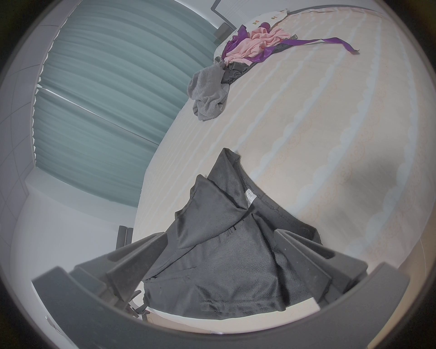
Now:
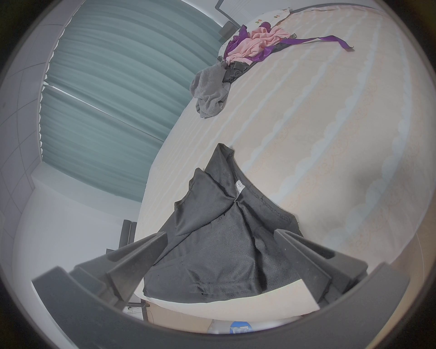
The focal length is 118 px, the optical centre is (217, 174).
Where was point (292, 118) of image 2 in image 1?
[304, 122]
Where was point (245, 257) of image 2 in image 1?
[265, 274]
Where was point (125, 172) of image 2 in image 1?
[119, 177]
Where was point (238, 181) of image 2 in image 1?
[248, 190]
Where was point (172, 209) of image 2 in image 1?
[172, 219]
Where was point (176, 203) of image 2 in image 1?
[176, 213]
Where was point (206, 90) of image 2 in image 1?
[205, 91]
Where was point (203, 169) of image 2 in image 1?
[205, 176]
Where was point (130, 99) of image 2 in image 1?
[124, 102]
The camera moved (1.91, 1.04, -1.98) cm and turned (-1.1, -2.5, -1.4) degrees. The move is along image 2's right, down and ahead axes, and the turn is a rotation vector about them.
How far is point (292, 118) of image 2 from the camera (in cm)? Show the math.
In image 1: (304, 122)
Lens distortion: too large to triangulate
Depth ≈ 14.9 cm
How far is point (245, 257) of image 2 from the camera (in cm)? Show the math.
In image 1: (265, 274)
Lens distortion: too large to triangulate
Depth ≈ 11.5 cm
